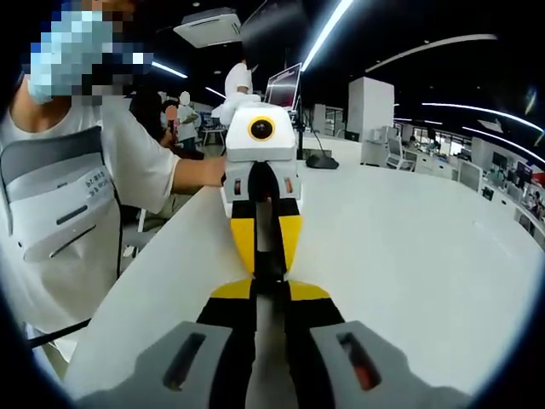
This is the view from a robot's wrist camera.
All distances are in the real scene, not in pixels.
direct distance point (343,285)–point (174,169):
377 mm.
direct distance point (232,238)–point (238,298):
114 mm.
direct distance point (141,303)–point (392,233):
283 mm.
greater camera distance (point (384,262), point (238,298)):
Point (384,262).
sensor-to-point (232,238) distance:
193 mm.
